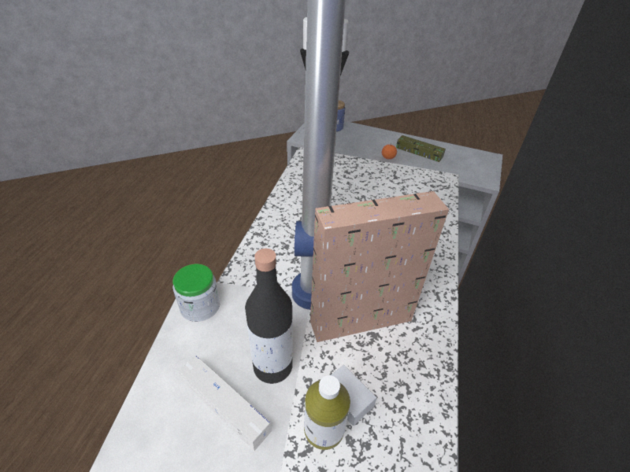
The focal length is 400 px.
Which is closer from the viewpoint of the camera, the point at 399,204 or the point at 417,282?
the point at 399,204

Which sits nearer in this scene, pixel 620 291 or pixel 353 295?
pixel 620 291

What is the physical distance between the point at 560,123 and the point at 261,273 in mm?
797

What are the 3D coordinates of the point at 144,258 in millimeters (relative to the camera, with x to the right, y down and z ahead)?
(-968, 127, 2247)

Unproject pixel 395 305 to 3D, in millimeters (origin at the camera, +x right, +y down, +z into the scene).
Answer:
(162, 140, 794)

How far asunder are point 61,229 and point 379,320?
7.594 feet

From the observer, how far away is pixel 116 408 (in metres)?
1.621

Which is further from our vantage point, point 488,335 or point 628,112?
point 488,335

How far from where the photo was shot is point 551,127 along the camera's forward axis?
3.170 ft

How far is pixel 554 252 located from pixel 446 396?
0.368m

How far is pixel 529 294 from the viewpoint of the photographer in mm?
887

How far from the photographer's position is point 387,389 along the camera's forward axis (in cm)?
73.8

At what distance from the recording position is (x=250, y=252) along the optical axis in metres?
0.988

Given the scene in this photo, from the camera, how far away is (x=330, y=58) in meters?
0.583

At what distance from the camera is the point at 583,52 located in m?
0.867

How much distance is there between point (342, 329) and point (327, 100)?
44.1 centimetres

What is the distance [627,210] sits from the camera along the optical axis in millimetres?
587
